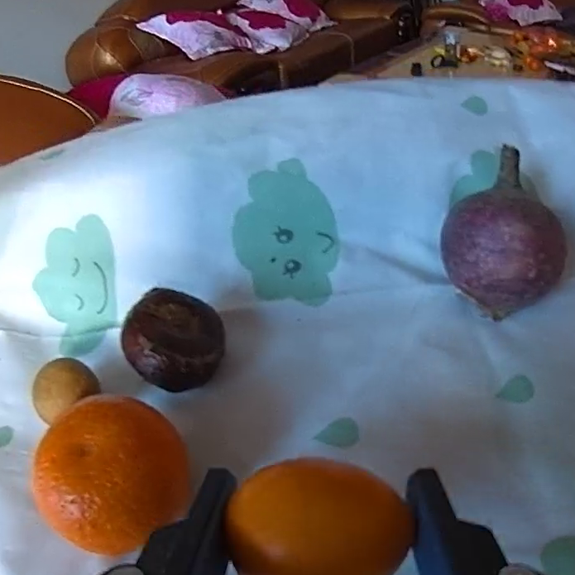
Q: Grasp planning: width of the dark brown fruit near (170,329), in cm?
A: 3.7 cm
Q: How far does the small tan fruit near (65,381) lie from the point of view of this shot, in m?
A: 0.161 m
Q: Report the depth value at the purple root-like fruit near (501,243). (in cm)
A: 16.8 cm
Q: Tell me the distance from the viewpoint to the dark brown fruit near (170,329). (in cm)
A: 16.9 cm
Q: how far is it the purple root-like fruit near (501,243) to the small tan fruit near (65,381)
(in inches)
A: 6.3 in
